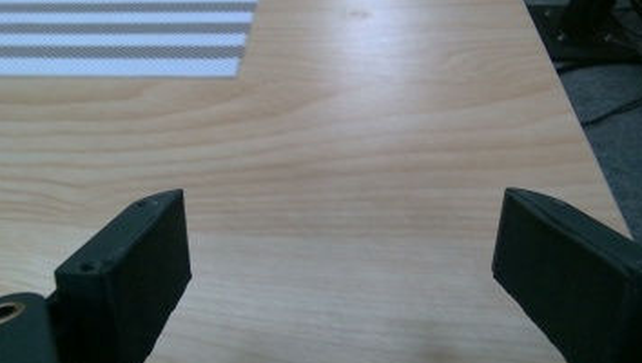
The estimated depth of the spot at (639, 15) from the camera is 131.5 cm.
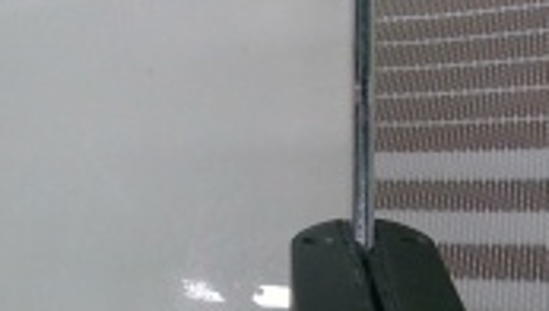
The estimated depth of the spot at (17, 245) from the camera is 16.4 cm.
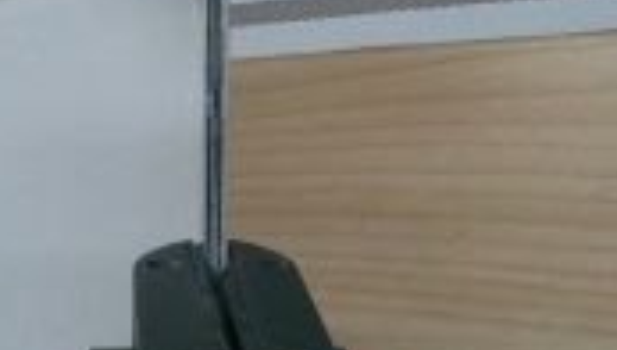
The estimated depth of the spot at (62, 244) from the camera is 13.0 cm.
